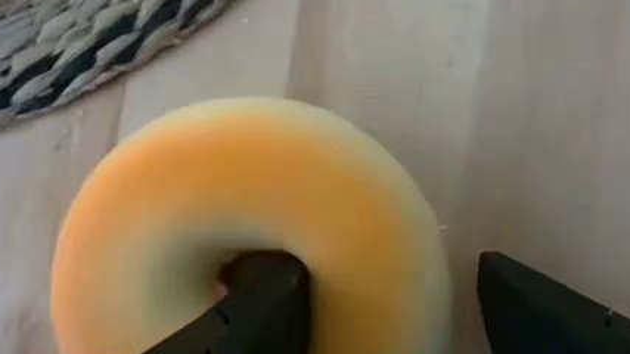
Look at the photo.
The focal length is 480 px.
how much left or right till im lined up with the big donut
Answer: left by 3.1 centimeters
